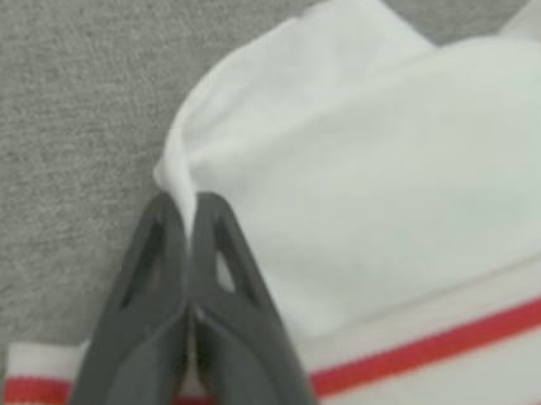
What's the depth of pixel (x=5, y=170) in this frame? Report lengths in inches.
Close to 4.0 in.
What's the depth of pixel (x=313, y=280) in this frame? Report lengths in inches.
Close to 4.0 in.
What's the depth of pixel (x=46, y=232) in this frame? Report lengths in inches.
Close to 3.9 in.
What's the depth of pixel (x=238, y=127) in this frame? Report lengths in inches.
Close to 4.4 in.
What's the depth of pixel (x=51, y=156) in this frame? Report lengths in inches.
Close to 4.2 in.
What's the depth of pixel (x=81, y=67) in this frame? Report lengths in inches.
Close to 4.6 in.
